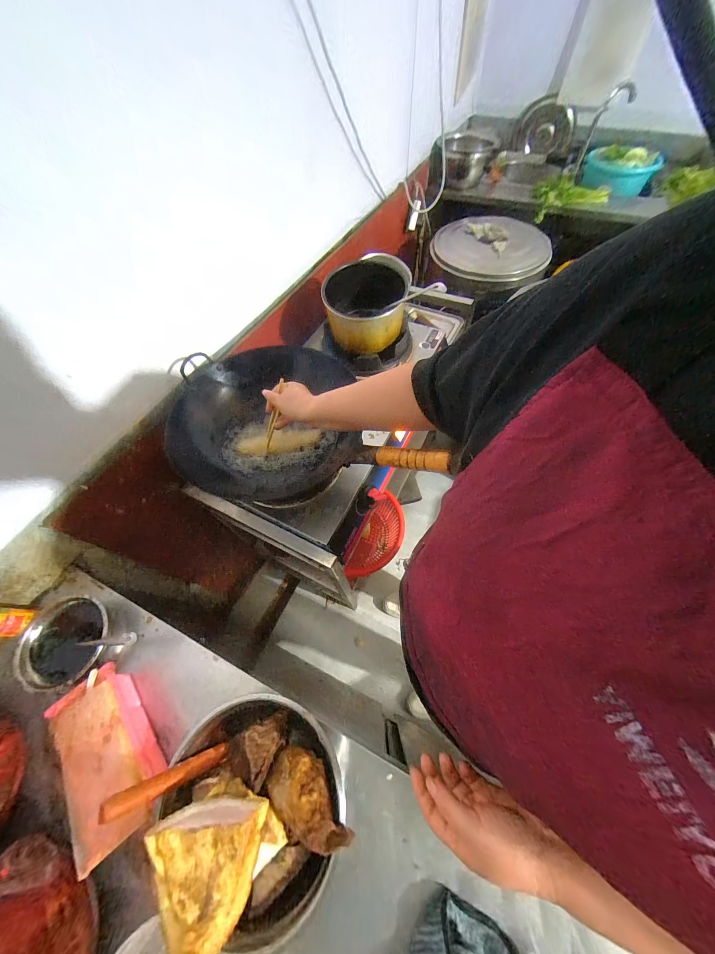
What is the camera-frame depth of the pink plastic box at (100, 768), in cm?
45.8
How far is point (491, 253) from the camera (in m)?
1.131
